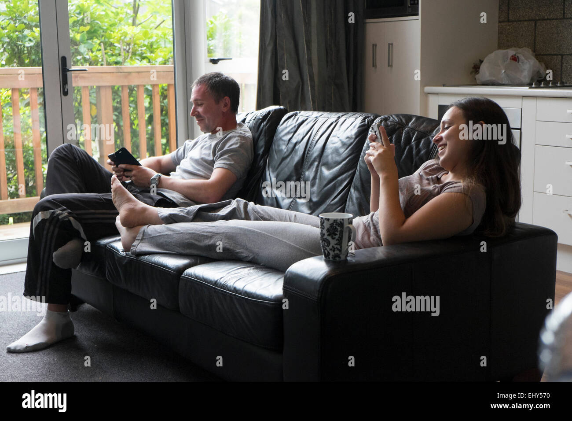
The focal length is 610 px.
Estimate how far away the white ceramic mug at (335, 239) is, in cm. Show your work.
Endpoints: (337, 212), (337, 261)
True size ≈ 11.8 cm
Size in the image = 261 - 212 = 49 px
Distance from the camera = focal length * true size / size in the image = 610 * 11.8 / 49 = 146.9 cm
